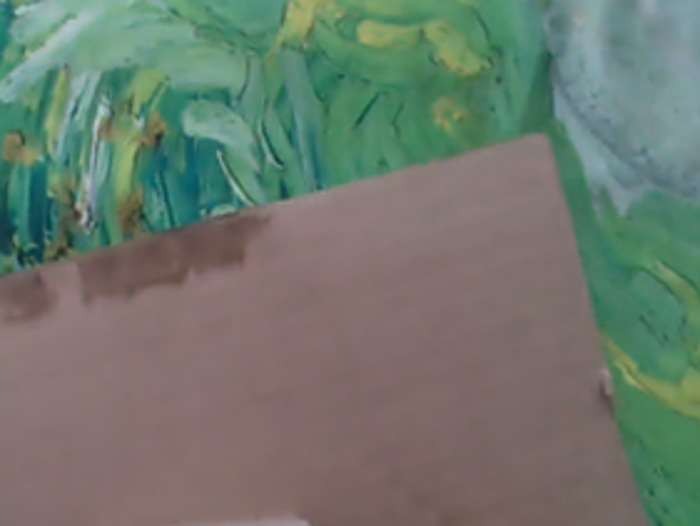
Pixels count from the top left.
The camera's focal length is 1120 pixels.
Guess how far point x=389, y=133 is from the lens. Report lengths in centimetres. 33.3 centimetres
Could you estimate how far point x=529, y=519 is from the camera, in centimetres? 32.9 centimetres
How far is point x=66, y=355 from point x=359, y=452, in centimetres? 8.7 centimetres
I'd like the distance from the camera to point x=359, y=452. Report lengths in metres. 0.318 metres
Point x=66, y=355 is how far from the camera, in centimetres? 30.1 centimetres
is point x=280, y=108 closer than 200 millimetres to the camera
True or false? false
